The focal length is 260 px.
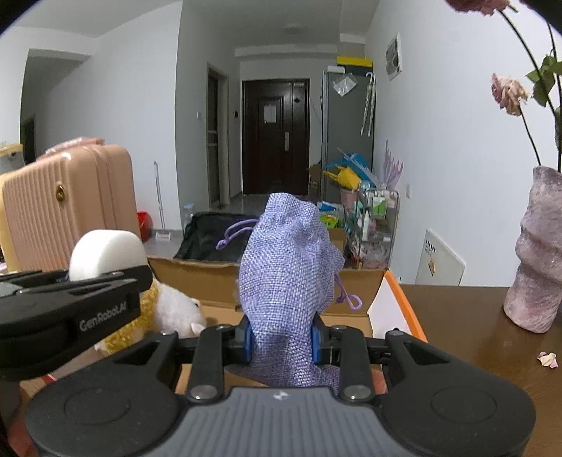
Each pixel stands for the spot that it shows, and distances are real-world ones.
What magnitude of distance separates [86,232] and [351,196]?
2264 mm

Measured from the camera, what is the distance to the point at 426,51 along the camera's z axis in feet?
3.033

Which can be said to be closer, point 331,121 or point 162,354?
point 162,354

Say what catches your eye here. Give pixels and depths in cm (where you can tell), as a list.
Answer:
- brown table [467,327]: 29.0 cm
- purple woven drawstring pouch [286,278]: 12.6 cm
- petal [548,359]
- purplish vase [537,253]

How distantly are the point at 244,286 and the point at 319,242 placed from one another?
0.052 metres

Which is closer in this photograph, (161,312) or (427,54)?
(161,312)

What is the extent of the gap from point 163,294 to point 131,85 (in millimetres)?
2975

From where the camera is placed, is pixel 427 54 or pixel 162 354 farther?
pixel 427 54

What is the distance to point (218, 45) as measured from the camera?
108.36 inches

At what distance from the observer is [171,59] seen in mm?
1918

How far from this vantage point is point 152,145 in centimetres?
232.0

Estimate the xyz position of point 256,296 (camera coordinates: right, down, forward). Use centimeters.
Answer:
(-1.2, 2.0, 12.3)

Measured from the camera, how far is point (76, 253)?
132mm

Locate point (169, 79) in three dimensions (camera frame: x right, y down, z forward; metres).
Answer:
(-1.122, -1.744, 2.012)

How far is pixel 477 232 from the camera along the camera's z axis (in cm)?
74.5

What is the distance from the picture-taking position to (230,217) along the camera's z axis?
1.166 metres

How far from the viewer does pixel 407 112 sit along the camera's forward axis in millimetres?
1421

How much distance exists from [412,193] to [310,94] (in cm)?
336.8
